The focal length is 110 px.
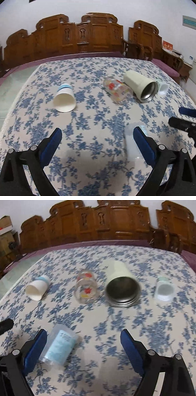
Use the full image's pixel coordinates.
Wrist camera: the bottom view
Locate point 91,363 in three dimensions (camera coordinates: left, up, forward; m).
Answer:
(0.009, -0.130, 0.181)

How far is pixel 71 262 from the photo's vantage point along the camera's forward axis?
510mm

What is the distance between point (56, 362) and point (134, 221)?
1.415 m

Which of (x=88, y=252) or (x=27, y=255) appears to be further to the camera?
(x=27, y=255)

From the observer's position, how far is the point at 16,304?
0.335 metres

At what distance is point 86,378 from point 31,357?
0.144m

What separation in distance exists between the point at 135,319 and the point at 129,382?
14.8 centimetres

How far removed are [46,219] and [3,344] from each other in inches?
67.35

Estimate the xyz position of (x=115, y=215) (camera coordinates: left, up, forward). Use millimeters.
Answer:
(-256, 997, 978)

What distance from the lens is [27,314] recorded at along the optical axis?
0.957 feet

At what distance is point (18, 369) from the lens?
45 mm

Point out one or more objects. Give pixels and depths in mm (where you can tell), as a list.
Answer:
- small white cup [164,291]: 258 mm
- printed glass [87,289]
- white paper cup [37,289]: 304 mm
- cream steel-lined tumbler [122,287]: 275 mm
- pale blue label [59,347]: 160 mm

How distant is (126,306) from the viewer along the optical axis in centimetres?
27.1

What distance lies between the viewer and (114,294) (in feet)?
0.907

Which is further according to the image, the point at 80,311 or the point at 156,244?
the point at 156,244

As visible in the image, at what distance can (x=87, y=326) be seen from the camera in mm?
246

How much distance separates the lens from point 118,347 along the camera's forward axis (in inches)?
7.93

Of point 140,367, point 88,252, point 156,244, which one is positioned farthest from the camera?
point 156,244
